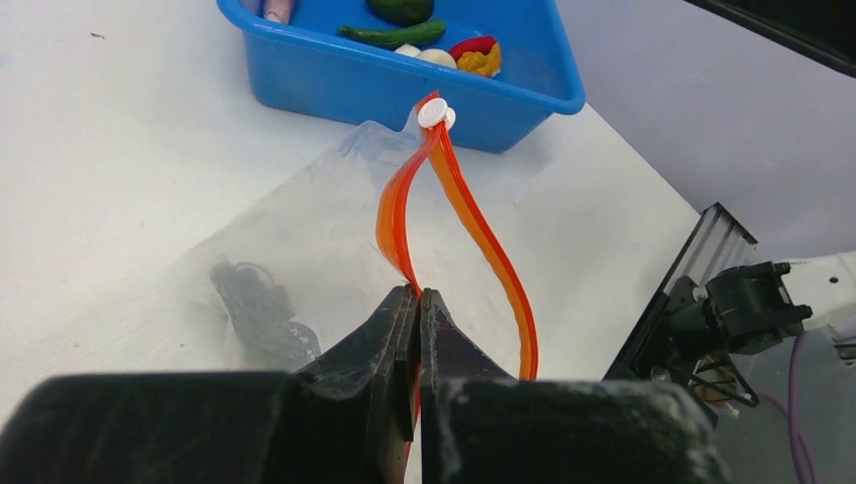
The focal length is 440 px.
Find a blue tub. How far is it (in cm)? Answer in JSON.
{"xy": [325, 76], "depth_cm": 43.4}
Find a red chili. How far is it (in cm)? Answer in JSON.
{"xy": [476, 44], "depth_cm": 63.4}
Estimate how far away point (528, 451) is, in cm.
3.0
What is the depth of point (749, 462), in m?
0.510
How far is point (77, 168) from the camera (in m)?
0.377
